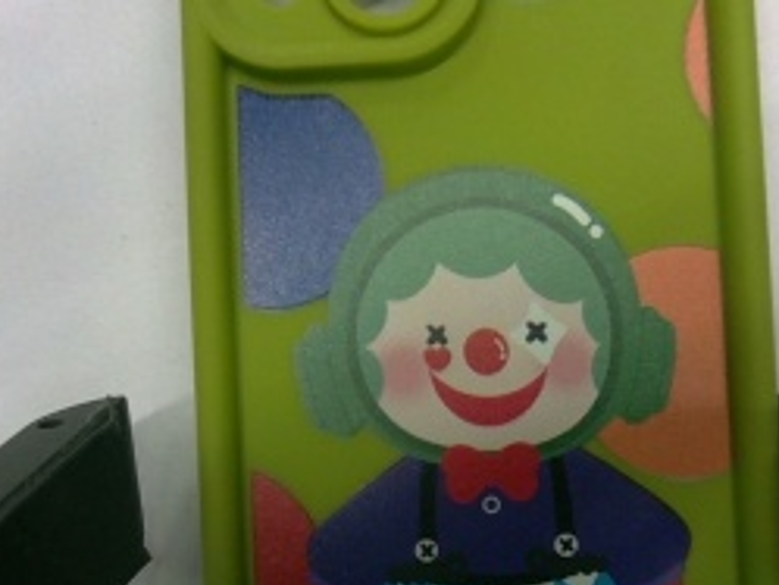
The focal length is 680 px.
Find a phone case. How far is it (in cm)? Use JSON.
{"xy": [486, 345], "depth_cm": 8.3}
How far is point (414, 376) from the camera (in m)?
0.083
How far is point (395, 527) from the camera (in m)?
0.084
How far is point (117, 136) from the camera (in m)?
0.103
